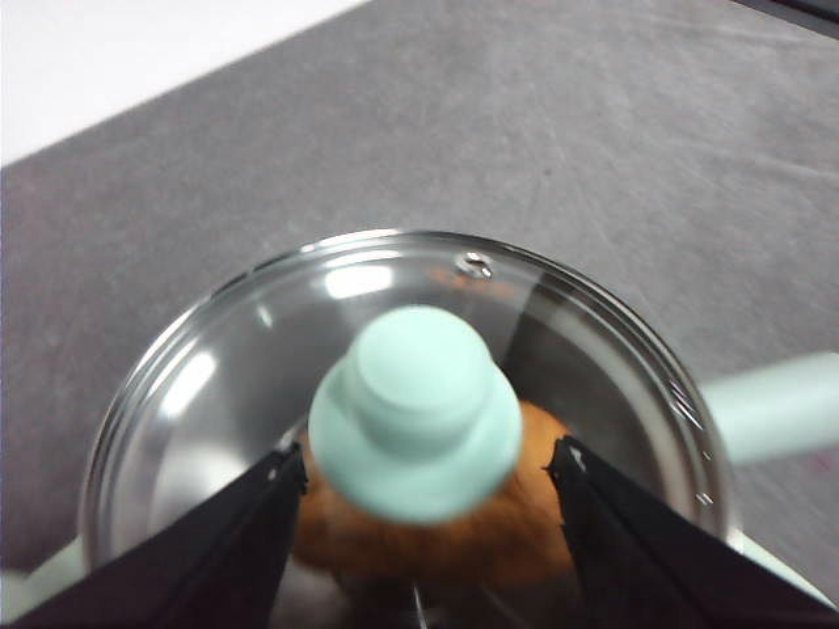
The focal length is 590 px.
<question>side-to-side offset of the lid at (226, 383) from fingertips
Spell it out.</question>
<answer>Six centimetres to the left.</answer>
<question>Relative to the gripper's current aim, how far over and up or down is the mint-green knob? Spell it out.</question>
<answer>Zero centimetres to the left, one centimetre up.</answer>
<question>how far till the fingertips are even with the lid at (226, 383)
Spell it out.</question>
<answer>Six centimetres.</answer>
